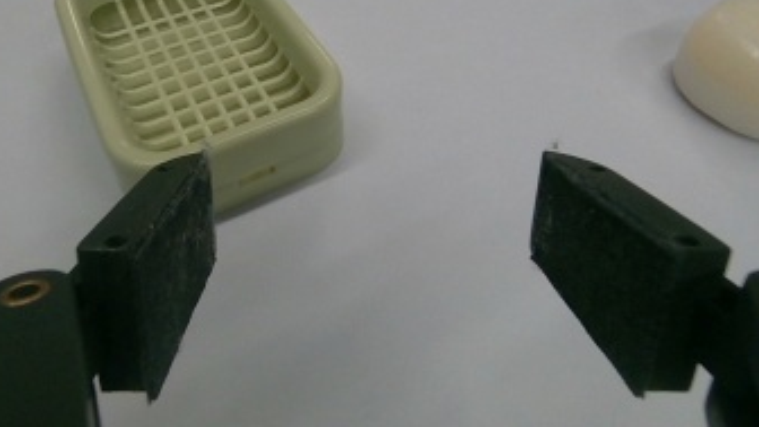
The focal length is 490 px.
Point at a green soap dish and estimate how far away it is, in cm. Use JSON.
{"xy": [197, 68], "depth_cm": 19.7}
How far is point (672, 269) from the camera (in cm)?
6.6
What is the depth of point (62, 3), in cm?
20.0
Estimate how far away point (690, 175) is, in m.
0.19
